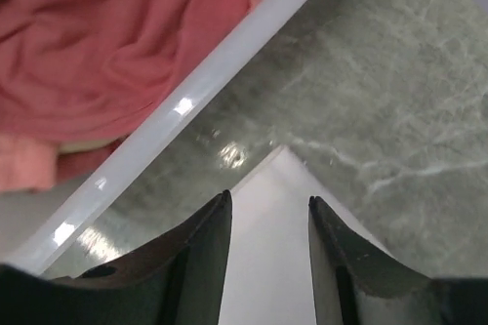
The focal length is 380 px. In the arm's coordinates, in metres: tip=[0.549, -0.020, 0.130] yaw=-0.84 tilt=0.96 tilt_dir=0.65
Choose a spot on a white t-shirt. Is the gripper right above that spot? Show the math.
White t-shirt: pixel (266, 264)
Going straight down, the gripper lands at: (256, 197)
Error right in the picture ~ 0.008 m
Error up in the picture ~ -0.047 m
Picture right, in the arm's axes = (cos(yaw), sin(yaw)) = (cos(-0.84), sin(-0.84)) = (0.667, -0.745)
Picture up, in the arm's axes = (-sin(yaw), cos(yaw)) = (0.745, 0.667)
Move = error right * picture right + error up * picture up = 0.008 * (0.667, -0.745) + (-0.047) * (0.745, 0.667) = (-0.030, -0.037) m
Target = tip + move = (0.549, -0.020) + (-0.030, -0.037) = (0.519, -0.057) m
Length of the move = sqrt((-0.030)**2 + (-0.037)**2) = 0.048 m
Lined up (within 0.02 m)? 0.048 >= 0.02, so no
